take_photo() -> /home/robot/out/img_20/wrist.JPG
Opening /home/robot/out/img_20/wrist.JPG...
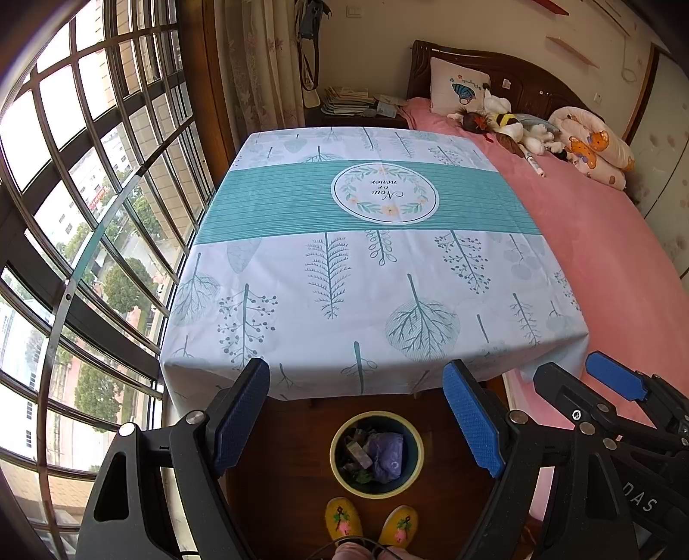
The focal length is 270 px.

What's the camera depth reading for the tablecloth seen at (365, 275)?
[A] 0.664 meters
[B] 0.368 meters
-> [B]
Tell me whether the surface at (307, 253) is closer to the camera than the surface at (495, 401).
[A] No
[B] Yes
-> [A]
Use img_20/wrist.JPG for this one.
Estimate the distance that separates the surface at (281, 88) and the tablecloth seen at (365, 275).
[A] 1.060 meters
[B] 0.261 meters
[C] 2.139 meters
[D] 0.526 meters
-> [A]
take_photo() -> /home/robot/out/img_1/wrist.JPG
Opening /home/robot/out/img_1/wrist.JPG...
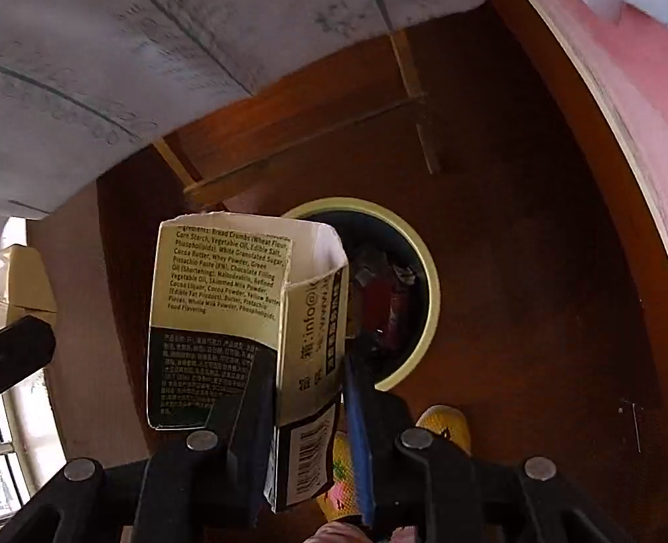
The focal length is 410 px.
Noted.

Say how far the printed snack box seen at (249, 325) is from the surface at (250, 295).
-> 0.010 meters
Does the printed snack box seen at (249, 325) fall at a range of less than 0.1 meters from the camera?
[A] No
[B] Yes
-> [A]
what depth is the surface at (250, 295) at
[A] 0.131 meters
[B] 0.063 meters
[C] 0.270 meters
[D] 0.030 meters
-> [A]
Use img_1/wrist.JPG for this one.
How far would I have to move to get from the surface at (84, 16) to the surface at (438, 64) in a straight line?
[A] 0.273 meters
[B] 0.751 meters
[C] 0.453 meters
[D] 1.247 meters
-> [B]
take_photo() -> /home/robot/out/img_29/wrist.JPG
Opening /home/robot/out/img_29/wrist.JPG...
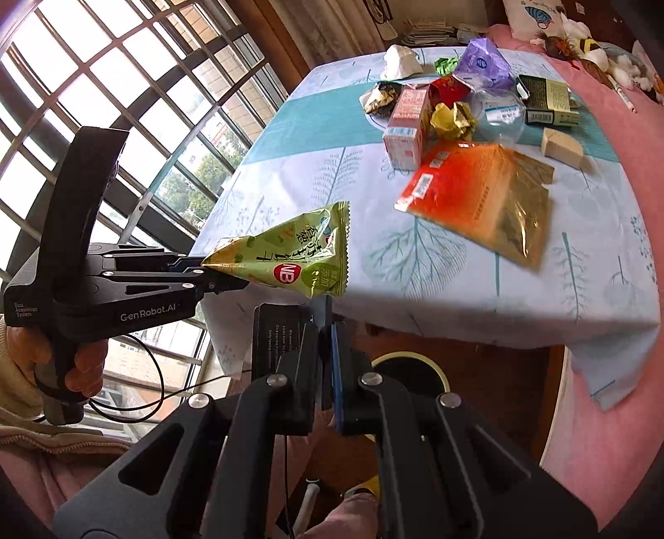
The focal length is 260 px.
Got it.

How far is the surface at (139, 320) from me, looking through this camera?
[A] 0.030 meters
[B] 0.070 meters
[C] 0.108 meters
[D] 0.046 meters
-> [C]
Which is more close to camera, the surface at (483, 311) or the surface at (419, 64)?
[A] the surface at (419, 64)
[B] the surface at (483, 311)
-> [B]
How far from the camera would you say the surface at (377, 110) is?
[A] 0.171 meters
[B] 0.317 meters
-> [B]
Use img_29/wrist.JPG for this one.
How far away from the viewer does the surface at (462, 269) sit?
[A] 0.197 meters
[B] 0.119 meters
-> [A]
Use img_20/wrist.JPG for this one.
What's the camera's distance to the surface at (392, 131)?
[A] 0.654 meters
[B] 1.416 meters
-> [A]
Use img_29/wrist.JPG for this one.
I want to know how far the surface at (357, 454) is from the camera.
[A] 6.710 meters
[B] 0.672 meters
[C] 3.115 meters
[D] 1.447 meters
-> [B]
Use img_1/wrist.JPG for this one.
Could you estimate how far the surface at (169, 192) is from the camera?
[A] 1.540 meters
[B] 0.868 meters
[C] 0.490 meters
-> [B]
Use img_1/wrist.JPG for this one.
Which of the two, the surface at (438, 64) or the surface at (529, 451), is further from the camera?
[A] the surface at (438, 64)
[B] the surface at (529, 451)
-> [A]
